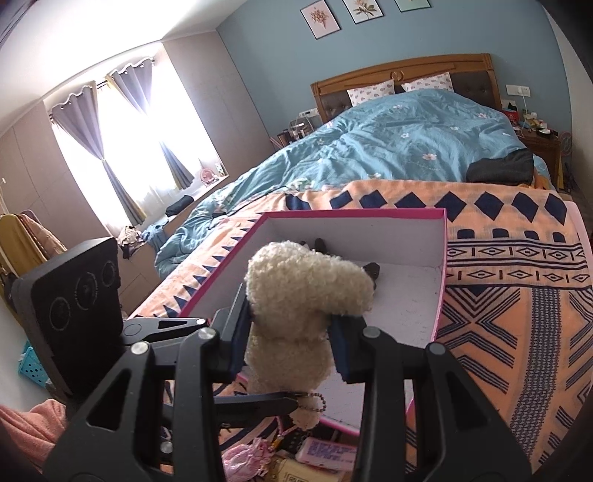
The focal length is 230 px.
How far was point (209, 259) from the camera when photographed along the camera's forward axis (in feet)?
1.873

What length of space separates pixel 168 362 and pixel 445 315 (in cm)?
28.8

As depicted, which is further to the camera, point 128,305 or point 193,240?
point 128,305

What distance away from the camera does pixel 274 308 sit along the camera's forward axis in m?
0.091

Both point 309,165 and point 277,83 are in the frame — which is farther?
point 277,83

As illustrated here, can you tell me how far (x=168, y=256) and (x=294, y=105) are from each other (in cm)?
212.4

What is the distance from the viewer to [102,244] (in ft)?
0.358

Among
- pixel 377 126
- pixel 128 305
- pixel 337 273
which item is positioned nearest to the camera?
pixel 337 273

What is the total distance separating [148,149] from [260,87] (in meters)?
1.498

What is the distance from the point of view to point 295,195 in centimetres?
67.3

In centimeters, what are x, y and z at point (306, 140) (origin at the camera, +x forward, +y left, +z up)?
(146.7, -13.2, 63.1)

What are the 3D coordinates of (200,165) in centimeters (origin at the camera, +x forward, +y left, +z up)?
(252.7, 104.1, 80.5)

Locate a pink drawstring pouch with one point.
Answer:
(245, 460)

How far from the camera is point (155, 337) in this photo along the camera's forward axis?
14.0cm

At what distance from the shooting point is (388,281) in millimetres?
295

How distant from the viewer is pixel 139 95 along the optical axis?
1788 millimetres

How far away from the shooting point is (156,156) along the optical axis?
6.972ft

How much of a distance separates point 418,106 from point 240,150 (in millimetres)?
2021

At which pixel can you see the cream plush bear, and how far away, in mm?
(297, 319), 90 mm
